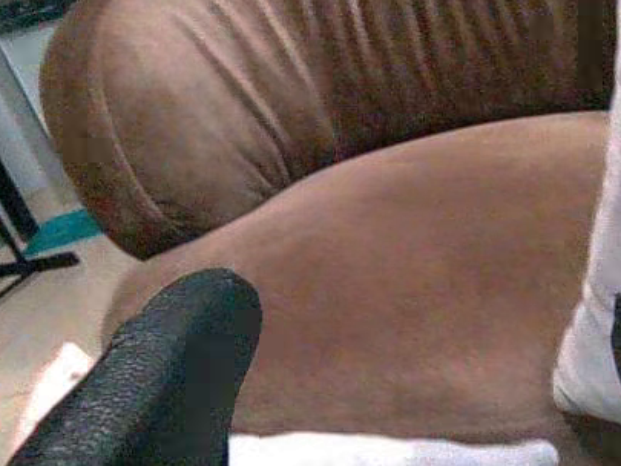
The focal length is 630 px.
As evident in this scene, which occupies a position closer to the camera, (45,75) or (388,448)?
(388,448)

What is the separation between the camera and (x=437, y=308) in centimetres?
41.8

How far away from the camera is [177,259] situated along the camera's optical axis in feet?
2.155

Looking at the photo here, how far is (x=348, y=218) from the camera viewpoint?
1.813ft

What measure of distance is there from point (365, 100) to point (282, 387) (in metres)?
0.486

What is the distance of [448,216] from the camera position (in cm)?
49.8

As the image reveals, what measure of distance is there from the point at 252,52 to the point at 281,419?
50.6 centimetres

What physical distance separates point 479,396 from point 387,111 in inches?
20.39

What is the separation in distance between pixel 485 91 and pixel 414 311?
1.510 ft

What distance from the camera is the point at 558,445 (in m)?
0.353

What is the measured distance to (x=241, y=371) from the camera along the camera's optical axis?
95 millimetres

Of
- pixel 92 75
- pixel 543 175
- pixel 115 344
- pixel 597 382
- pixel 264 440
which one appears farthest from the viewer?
pixel 92 75

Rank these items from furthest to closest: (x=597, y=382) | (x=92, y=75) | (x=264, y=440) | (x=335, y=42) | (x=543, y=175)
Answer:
(x=335, y=42), (x=92, y=75), (x=543, y=175), (x=264, y=440), (x=597, y=382)

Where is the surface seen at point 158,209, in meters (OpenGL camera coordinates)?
(-0.161, 0.025, -0.700)

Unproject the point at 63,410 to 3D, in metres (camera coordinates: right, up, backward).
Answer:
(-0.025, -0.018, -0.066)

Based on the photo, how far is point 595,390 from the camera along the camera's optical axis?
0.332m

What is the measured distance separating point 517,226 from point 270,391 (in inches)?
8.53

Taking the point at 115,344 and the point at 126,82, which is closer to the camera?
the point at 115,344

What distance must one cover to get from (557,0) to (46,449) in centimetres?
79.2

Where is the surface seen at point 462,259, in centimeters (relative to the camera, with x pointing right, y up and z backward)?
(11.0, -2.0, -44.6)

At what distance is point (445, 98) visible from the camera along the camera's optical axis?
80.3 centimetres

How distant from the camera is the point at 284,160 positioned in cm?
81.4
